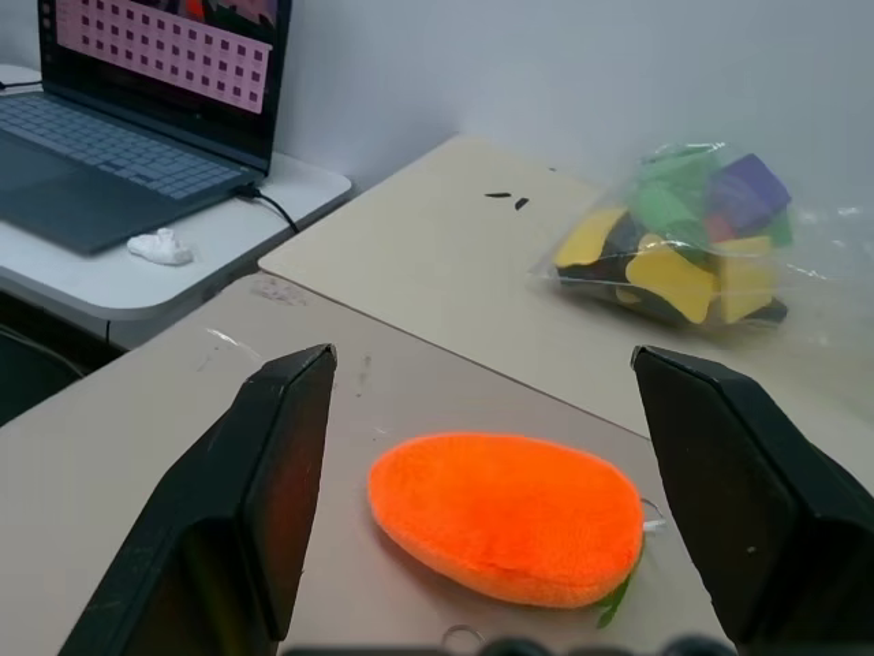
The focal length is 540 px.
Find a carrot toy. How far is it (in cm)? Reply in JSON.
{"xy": [510, 517], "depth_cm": 17.5}
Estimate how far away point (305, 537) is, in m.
0.084
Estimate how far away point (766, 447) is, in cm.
6.6
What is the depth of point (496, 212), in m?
0.476
